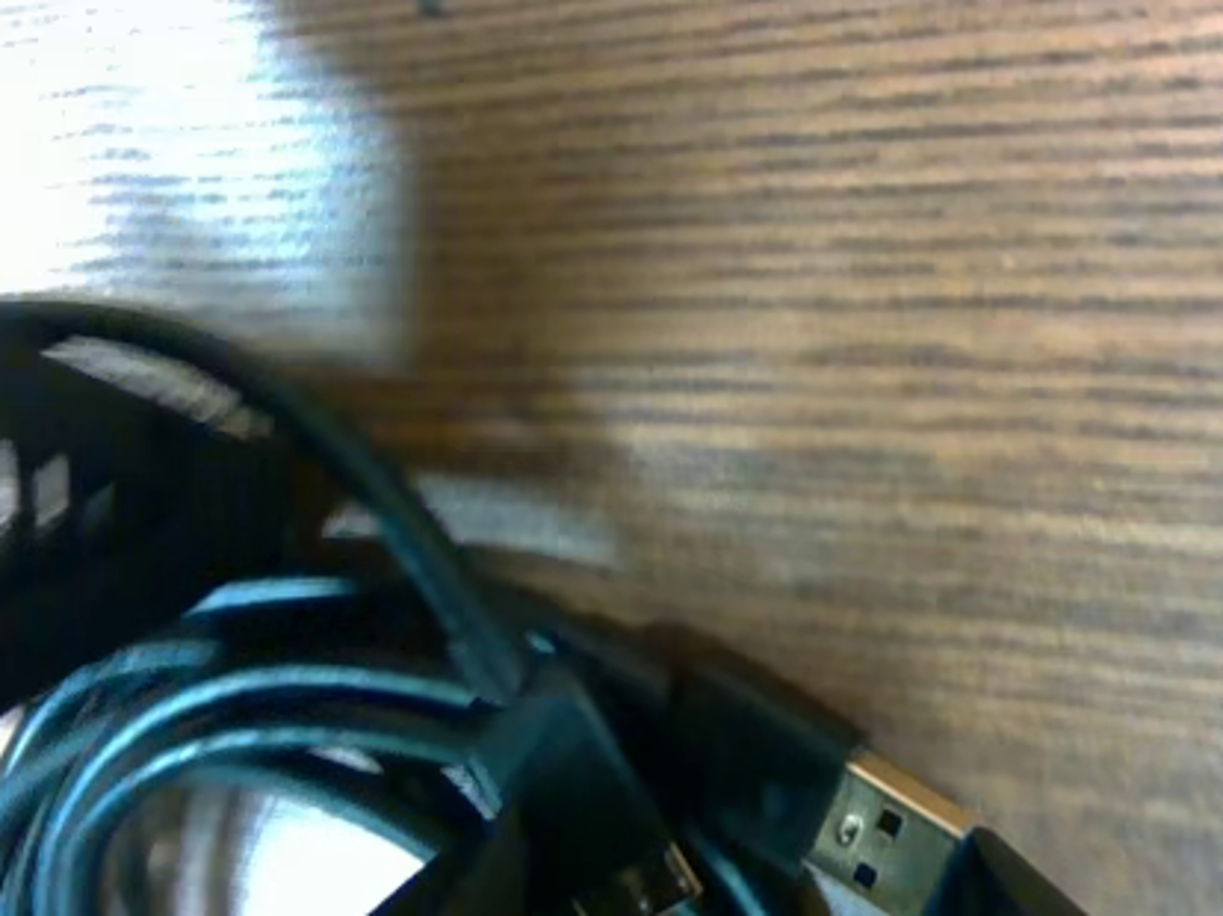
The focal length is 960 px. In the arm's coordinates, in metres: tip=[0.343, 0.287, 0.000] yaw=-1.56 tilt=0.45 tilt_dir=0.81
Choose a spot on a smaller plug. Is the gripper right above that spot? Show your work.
Smaller plug: pixel (639, 893)
Going straight down, the gripper lands at: (753, 845)
Offset right in the picture: about -0.009 m
Offset up in the picture: about -0.003 m
Picture right, in the arm's axes = (cos(yaw), sin(yaw)) = (cos(-1.56), sin(-1.56)) = (0.011, -1.000)
Picture up, in the arm's axes = (-sin(yaw), cos(yaw)) = (1.000, 0.011)
Move = offset right * picture right + offset up * picture up = -0.009 * (0.011, -1.000) + (-0.003) * (1.000, 0.011) = (-0.003, 0.009) m
Target = tip + move = (0.343, 0.287) + (-0.003, 0.009) = (0.340, 0.296) m
Distance to move = sqrt((-0.003)^2 + 0.009^2) = 0.009 m
Lined up (within 0.02 m)? 0.009 < 0.02, so yes
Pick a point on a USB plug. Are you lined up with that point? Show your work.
USB plug: pixel (872, 831)
Going straight down, the gripper lands at: (753, 845)
Offset right in the picture: about 0.013 m
Offset up in the picture: about 0.003 m
Picture right, in the arm's axes = (cos(yaw), sin(yaw)) = (cos(-1.56), sin(-1.56)) = (0.011, -1.000)
Picture up, in the arm's axes = (-sin(yaw), cos(yaw)) = (1.000, 0.011)
Move = offset right * picture right + offset up * picture up = 0.013 * (0.011, -1.000) + 0.003 * (1.000, 0.011) = (0.003, -0.013) m
Target = tip + move = (0.343, 0.287) + (0.003, -0.013) = (0.346, 0.274) m
Distance to move = sqrt(0.003^2 + (-0.013)^2) = 0.013 m
Lined up (within 0.02 m)? 0.013 < 0.02, so yes
